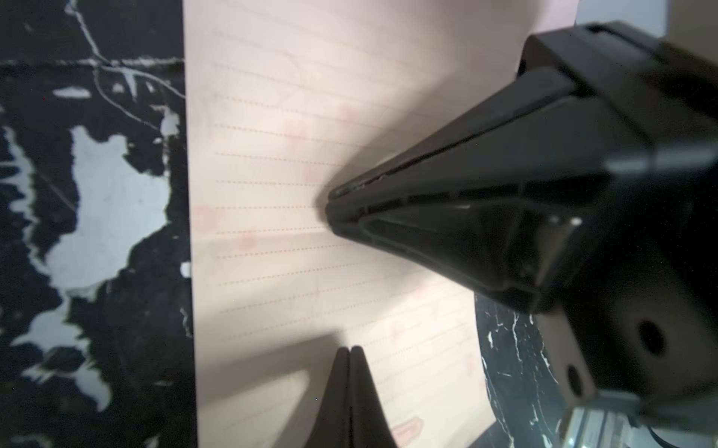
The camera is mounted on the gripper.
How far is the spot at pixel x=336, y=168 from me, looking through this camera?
10.1 cm
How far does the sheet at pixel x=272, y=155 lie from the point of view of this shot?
9.1 cm
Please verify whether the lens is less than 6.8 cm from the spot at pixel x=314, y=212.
No
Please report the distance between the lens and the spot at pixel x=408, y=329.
11.7 cm
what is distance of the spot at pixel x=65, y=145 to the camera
6.7 cm
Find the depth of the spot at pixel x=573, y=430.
18.5 cm
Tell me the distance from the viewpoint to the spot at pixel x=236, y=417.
7.7 cm
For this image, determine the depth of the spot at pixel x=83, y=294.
6.4 cm
